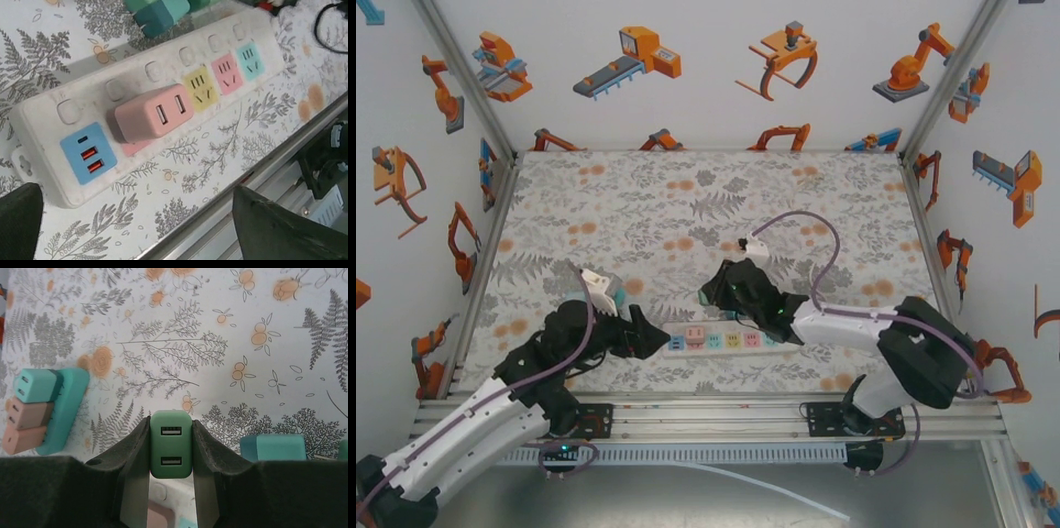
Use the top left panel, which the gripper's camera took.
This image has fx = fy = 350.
fingertip plane to the power strip at pixel [109, 94] ... 11 centimetres
L/R offset to the power strip at pixel [109, 94] ... Left 2 centimetres
